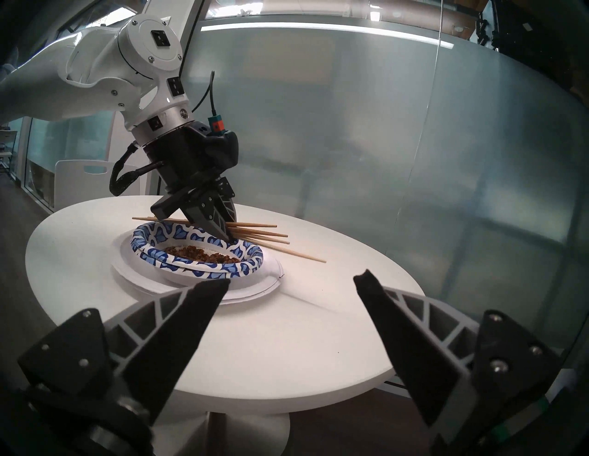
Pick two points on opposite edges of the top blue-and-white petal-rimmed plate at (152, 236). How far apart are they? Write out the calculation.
Actual size ≈ 16.1 cm
Opposite edges: (132, 236), (259, 267)
Size in the image = √((259 - 132)² + (267 - 236)²) = 131 px
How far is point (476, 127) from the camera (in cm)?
79.6
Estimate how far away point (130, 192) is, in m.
1.105
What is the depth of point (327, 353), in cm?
23.7
